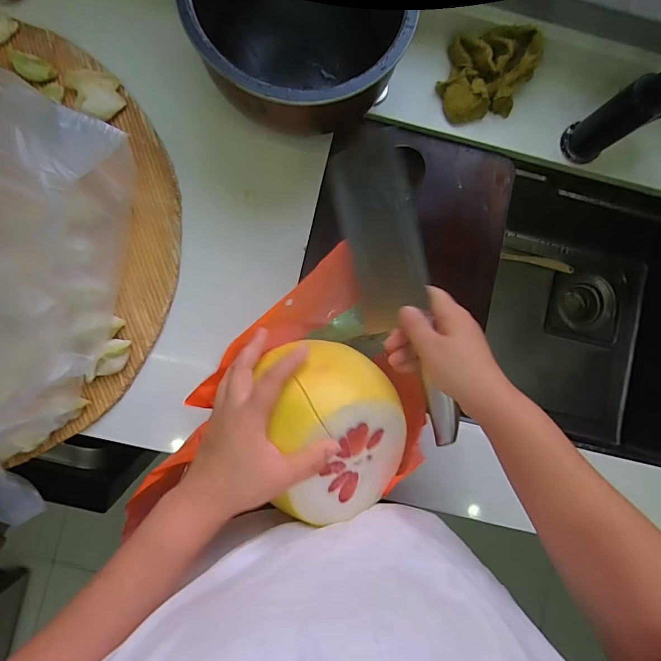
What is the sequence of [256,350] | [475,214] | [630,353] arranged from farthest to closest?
[630,353] → [475,214] → [256,350]

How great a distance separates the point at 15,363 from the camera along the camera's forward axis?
36.6cm

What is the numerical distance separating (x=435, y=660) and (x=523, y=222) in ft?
2.492

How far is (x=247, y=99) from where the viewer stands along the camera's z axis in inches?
16.46

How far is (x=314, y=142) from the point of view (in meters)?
0.523

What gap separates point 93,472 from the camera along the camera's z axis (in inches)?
22.33

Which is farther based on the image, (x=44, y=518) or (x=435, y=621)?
(x=44, y=518)

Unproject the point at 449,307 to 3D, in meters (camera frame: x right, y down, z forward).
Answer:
(0.101, -0.019, 0.351)

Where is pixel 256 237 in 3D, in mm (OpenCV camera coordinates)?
(-98, -123, 548)

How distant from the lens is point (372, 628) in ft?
0.692

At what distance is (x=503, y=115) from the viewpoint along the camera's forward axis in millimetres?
540

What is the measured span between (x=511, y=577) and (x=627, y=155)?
566mm

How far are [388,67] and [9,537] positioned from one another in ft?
5.278

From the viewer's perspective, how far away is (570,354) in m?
0.763

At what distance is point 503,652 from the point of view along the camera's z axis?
20.5 centimetres

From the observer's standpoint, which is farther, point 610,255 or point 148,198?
point 610,255

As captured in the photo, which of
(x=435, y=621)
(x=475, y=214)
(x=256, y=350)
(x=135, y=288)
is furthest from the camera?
(x=475, y=214)

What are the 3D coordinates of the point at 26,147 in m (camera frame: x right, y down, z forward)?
(-0.275, -0.165, 0.373)

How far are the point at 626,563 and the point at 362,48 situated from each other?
0.595 meters

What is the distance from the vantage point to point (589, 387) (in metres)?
0.765

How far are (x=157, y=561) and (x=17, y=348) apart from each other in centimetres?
23.3

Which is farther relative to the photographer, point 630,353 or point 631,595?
point 630,353

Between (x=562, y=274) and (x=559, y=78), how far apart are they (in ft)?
1.141
